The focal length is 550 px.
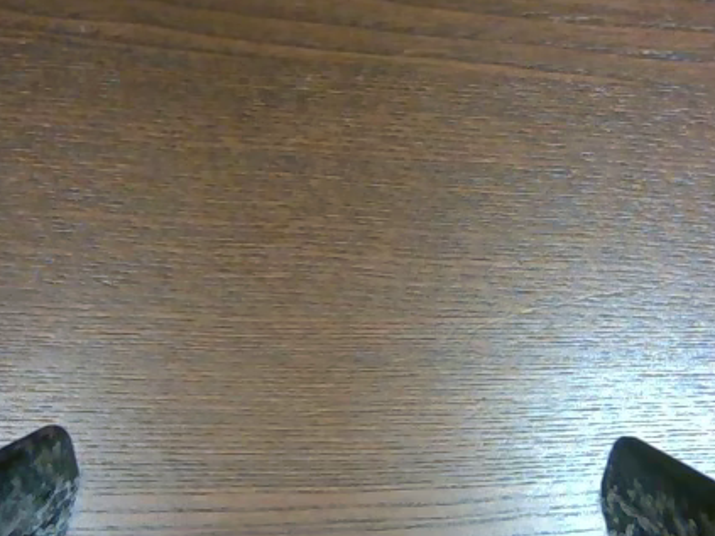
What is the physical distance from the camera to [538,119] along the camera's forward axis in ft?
0.491

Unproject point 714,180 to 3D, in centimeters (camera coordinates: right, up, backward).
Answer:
(10.3, 2.5, -15.8)

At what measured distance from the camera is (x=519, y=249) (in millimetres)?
162

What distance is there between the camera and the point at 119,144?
5.74 inches

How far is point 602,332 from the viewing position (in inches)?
6.78

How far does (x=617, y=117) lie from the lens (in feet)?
0.494

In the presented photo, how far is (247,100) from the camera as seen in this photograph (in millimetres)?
144

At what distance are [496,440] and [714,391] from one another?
0.243 feet

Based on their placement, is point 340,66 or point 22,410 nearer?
point 340,66

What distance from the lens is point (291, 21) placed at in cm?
13.8

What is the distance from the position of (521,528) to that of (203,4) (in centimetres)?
19.7

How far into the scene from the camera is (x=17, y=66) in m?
0.138

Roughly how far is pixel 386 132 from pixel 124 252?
0.267 feet

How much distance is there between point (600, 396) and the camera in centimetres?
18.0

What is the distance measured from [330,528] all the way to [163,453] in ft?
0.209

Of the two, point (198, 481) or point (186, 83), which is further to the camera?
point (198, 481)

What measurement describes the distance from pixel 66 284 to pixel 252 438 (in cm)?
7.4

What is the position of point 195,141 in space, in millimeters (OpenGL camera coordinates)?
(-44, 34, -147)

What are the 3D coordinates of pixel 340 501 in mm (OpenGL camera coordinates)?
(-6, -80, -189)

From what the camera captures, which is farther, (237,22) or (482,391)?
(482,391)

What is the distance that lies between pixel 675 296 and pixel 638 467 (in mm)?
101
